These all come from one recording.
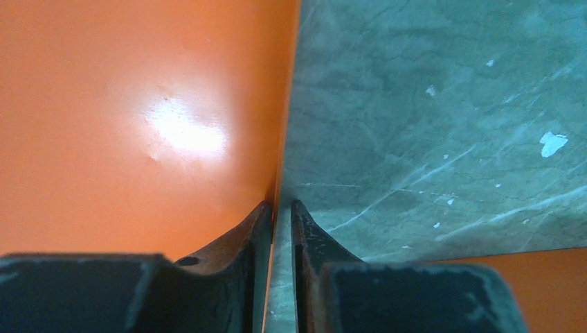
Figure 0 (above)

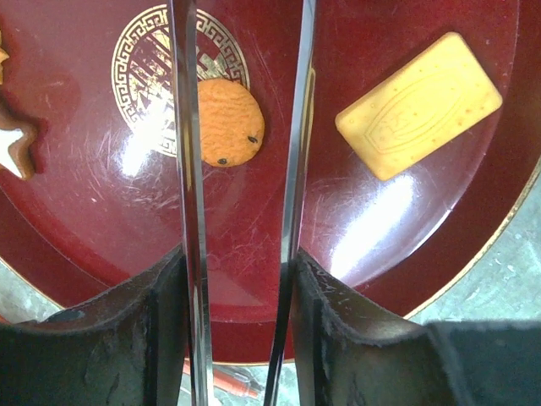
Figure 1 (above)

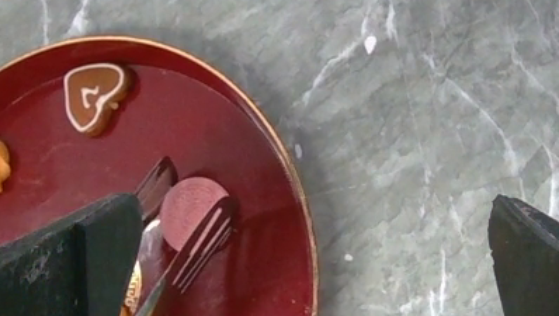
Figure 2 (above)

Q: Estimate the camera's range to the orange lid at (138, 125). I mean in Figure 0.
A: Depth: 13.0cm.
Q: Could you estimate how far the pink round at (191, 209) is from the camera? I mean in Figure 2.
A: 36.2cm or so.
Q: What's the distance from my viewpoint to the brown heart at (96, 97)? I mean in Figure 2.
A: About 39.4cm.
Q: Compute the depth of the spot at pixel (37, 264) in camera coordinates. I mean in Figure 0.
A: Roughly 3.4cm from the viewpoint.
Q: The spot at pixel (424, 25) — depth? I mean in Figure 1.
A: About 14.3cm.
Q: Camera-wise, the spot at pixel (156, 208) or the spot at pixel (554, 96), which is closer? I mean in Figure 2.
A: The closer one is the spot at pixel (554, 96).
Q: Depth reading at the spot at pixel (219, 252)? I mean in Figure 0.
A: Roughly 8.2cm from the viewpoint.
